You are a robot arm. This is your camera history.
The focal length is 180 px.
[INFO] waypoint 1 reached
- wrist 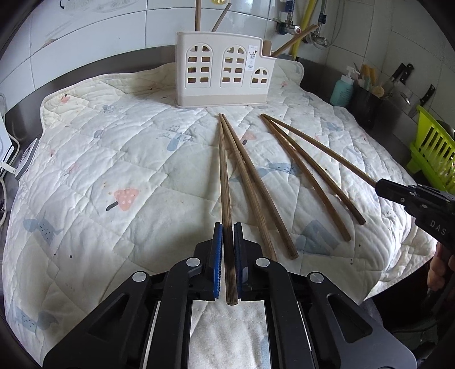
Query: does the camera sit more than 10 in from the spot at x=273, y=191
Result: no
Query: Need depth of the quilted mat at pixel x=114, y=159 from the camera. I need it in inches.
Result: 7.3
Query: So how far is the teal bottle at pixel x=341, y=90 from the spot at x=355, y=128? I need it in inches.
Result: 7.9
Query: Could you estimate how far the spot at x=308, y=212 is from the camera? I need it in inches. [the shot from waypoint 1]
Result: 6.5
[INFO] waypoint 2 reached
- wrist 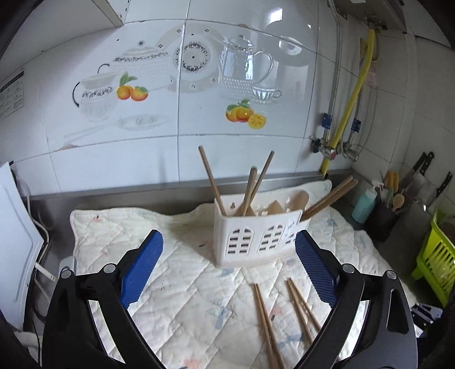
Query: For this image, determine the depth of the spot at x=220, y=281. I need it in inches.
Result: 11.9
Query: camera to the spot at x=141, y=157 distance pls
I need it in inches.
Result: 13.3
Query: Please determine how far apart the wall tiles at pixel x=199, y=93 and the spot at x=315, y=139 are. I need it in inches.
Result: 13.7
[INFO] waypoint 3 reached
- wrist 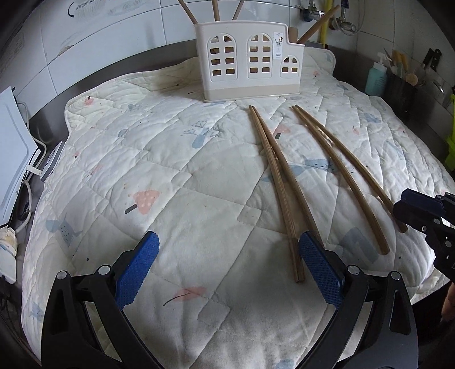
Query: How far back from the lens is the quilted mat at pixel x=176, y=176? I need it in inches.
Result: 6.6
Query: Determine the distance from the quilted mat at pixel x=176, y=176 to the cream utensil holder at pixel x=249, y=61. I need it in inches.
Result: 8.6
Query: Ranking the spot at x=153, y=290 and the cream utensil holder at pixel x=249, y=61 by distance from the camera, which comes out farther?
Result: cream utensil holder at pixel x=249, y=61
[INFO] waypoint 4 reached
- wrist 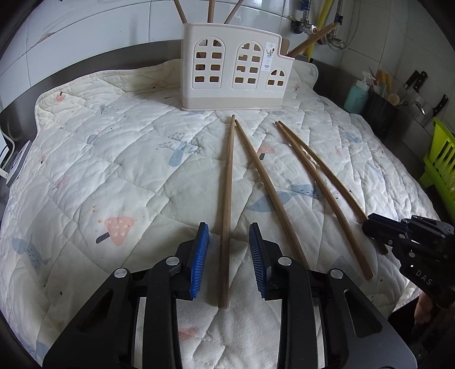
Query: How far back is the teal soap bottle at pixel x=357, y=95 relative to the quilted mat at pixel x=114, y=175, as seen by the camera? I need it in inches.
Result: 9.3
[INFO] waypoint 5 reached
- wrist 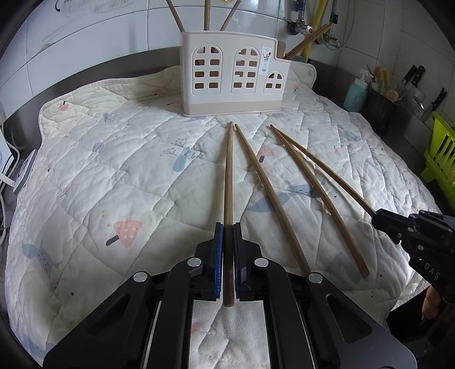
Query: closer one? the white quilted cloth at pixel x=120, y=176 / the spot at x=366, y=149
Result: white quilted cloth at pixel x=120, y=176
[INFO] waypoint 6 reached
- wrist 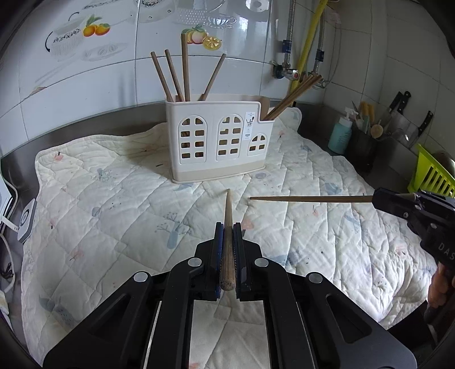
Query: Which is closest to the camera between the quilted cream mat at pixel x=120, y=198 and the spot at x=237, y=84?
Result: quilted cream mat at pixel x=120, y=198
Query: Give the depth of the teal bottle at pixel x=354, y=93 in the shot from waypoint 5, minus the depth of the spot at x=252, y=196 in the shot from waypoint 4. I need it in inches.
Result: 9.3
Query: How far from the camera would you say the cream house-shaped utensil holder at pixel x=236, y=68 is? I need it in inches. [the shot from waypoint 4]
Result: 8.8
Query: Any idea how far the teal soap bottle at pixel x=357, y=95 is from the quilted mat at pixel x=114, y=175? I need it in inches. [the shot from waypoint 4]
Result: 24.8
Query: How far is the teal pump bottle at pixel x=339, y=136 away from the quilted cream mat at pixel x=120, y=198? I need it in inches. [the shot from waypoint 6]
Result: 24.4
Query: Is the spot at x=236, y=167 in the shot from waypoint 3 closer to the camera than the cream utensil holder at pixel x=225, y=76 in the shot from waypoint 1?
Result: yes
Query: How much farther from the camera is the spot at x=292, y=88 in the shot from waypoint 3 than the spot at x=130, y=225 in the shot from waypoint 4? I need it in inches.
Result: 6.5
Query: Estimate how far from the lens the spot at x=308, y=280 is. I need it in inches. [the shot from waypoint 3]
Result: 3.9
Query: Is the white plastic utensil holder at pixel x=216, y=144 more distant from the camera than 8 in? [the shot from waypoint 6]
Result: yes
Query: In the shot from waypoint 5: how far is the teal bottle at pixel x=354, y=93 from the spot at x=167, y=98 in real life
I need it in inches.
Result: 21.3
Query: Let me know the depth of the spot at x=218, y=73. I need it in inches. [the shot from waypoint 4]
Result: 8.8
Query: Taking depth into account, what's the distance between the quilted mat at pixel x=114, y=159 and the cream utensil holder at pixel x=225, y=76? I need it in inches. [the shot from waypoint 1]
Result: 9.0
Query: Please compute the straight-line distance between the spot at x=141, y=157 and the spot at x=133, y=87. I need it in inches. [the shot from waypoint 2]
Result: 5.9
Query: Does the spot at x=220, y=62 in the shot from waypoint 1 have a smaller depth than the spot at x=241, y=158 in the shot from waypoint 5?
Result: no
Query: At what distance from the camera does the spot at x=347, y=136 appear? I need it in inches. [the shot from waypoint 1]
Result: 11.8
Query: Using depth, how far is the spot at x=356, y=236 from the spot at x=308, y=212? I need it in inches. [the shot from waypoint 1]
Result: 2.6
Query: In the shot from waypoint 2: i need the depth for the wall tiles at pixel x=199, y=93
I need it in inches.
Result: 12.3
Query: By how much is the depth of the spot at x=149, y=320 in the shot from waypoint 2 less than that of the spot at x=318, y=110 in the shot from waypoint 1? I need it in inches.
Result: 6.7
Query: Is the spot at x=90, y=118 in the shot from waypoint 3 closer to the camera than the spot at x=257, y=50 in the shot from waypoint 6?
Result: yes
